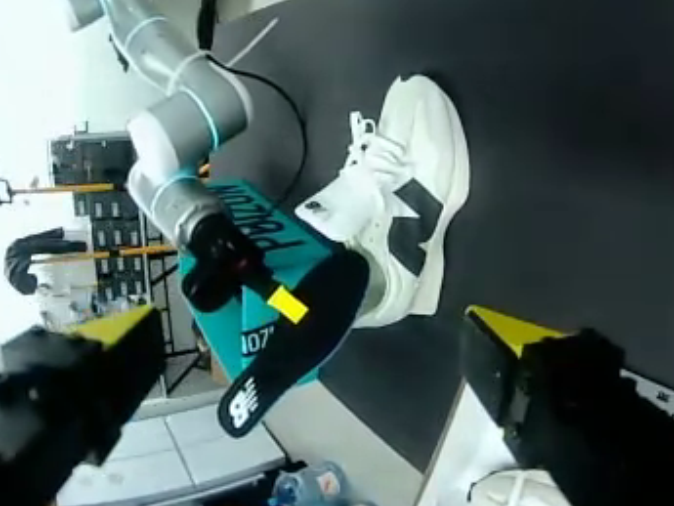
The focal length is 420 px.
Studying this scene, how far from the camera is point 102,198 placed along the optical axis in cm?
265.5

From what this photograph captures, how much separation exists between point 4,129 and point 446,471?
344.6 centimetres

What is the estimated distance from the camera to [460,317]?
1.549ft

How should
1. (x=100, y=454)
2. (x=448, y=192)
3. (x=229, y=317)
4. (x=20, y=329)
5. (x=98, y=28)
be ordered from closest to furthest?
(x=100, y=454)
(x=448, y=192)
(x=229, y=317)
(x=98, y=28)
(x=20, y=329)

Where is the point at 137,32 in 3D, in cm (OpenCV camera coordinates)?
(-31.6, -33.8, 52.5)

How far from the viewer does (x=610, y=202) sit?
0.300m

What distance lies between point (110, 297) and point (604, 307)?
3.291m

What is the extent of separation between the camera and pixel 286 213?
0.780m

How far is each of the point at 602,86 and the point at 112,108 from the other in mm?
3302

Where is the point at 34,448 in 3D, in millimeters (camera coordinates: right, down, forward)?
(-50, 37, 51)

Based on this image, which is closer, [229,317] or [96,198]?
[229,317]

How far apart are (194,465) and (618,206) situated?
3.248m

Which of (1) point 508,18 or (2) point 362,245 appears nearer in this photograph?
(1) point 508,18

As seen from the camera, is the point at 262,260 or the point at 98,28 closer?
the point at 262,260

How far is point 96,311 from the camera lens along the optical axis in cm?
328.2

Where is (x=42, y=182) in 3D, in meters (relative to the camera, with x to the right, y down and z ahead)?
(-2.309, -0.444, 2.598)

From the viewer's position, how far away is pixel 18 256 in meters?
2.138

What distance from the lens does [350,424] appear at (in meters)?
2.227

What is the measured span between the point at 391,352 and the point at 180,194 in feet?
1.223

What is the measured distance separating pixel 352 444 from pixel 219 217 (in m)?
2.110

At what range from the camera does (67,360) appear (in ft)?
0.225

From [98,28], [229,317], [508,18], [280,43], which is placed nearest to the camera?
[508,18]

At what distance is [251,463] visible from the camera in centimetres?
287.4
